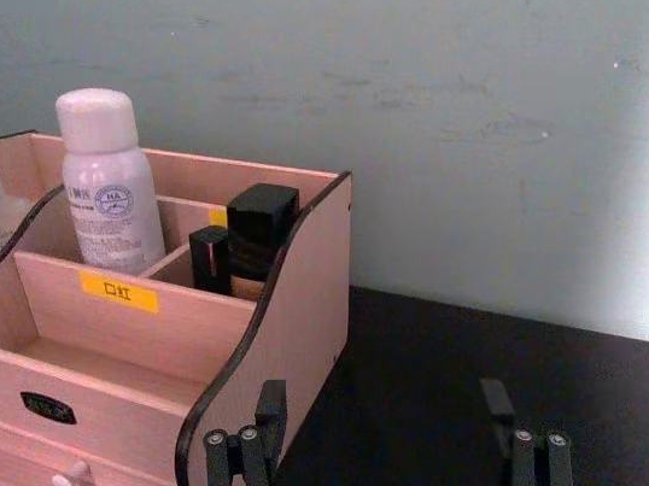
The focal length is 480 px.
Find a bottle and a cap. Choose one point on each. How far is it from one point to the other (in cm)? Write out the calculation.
Bottle: pixel (106, 171), depth ≈ 24.3 cm
Cap: pixel (95, 117), depth ≈ 23.3 cm
Difference in the image plane ≈ 2.5 cm
Depth difference = 24.3 - 23.3 = 1.0 cm
Distance = sqrt(difference in the image plane^2 + depth difference^2) = sqrt(2.5^2 + 1.0^2) = 2.7 cm
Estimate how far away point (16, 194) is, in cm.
37.7
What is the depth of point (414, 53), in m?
0.356
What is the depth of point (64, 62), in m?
0.450
